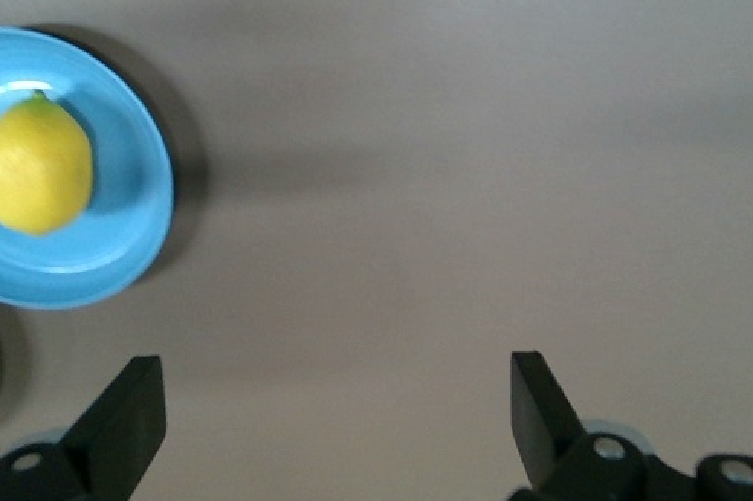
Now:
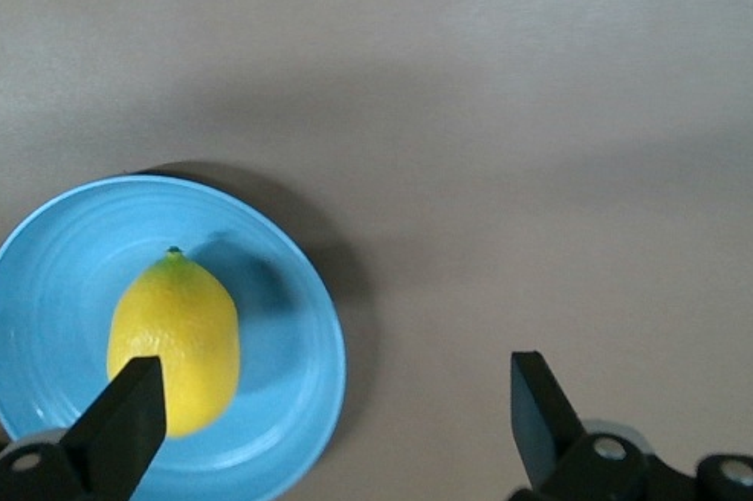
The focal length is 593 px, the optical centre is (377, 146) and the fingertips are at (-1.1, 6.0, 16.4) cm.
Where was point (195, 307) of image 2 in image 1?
[53, 137]
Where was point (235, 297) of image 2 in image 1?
[91, 136]
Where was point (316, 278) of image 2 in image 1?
[160, 137]
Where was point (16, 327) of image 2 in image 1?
out of view
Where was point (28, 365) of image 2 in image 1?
out of view
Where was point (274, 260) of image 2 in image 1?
[126, 113]
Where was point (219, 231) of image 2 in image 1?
[81, 83]
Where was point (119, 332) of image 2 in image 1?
out of view
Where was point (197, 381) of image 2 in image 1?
[49, 192]
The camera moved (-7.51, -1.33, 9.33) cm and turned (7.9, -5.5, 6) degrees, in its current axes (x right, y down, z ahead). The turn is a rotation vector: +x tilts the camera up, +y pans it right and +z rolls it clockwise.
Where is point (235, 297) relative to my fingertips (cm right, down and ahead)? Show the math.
Match in image 1: (91, 136)
Lens distortion: small
Without the rotation = (91, 136) rotated by (-7.9, 5.5, -6) degrees = (160, 243)
Parallax in x = 160 - 235 = -75 px
Pixels from centre = 160 - 377 = -217 px
Depth = (focal length * move right - pixels from centre * move ahead) / parallax = (593 * (-7.51) - (-217) * 9.33) / (-75) = (-4453.43 - (-2024.61)) / (-75) = -2428.82 / (-75) = 32.4 cm
Right of the camera = (x - centre x) * depth / focal length = (235 - 377) * 32.4 / 593 = -7.8 cm
Down from the camera = (y - centre y) * depth / focal length = (297 - 146) * 32.4 / 593 = 8.3 cm
Offset = (right, down, depth) - fingertips = (-7.8, 8.3, 32.4) - (-1.1, 6.0, 16.4) = (-6.7, 2.3, 16.0) cm
Is that point where the fingertips would close? no
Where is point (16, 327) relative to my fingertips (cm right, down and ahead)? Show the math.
Match in image 1: out of view, so can't triangulate
Estimated depth ≈ 31.5 cm
Right of the camera ≈ -19.5 cm
Down from the camera ≈ 9.8 cm
Offset = (right, down, depth) - fingertips = (-19.5, 9.8, 31.5) - (-1.1, 6.0, 16.4) = (-18.4, 3.8, 15.1) cm
Is that point where the fingertips would close? no
